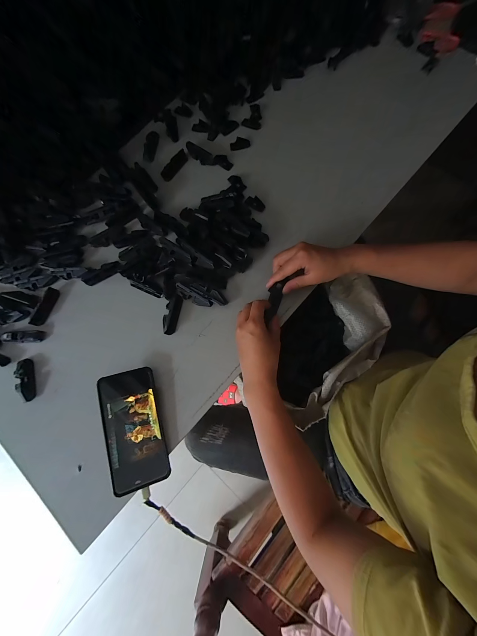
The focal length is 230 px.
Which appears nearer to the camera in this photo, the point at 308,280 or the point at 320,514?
the point at 320,514

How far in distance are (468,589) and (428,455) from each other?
0.246 feet

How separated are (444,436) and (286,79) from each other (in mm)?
727

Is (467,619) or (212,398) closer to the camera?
(467,619)

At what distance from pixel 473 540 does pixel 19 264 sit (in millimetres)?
690

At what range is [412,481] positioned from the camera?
0.615ft

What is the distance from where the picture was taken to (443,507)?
0.158m

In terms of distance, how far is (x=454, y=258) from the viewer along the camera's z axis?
31.4 cm

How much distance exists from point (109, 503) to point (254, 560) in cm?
40.7

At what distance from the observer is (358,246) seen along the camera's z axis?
1.161ft

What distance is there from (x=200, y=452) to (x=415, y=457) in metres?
0.378

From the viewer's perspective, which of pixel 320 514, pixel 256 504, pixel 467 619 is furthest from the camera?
pixel 256 504

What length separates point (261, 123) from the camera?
50.1cm

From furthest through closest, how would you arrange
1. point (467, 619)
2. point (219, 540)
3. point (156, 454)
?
point (219, 540), point (156, 454), point (467, 619)

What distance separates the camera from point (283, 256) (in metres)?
0.363

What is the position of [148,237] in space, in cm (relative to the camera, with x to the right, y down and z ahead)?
(-17.3, -15.5, 43.7)

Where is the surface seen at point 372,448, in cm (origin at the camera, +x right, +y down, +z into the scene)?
(18.1, 17.7, 30.6)

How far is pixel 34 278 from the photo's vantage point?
1.388 ft

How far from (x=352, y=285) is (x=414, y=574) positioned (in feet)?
1.344

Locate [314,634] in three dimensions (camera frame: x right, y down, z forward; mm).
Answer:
(163, 683, 488)

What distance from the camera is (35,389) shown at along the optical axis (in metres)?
0.394

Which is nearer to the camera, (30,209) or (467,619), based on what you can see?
(467,619)

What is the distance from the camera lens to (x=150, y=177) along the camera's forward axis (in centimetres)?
46.9
